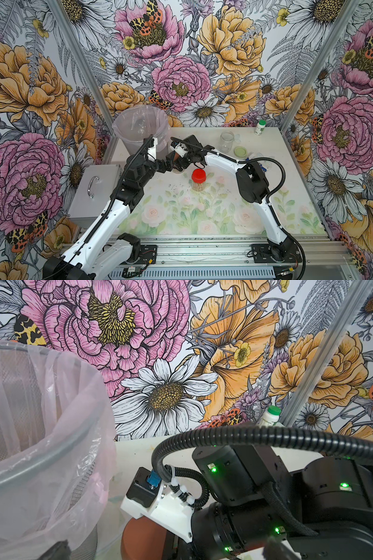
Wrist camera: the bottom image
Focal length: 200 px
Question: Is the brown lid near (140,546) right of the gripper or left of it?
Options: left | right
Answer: left

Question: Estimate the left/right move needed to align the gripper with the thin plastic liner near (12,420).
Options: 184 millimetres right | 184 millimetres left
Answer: 184 millimetres left

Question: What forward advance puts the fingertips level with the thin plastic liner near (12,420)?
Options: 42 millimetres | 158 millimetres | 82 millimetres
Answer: 158 millimetres

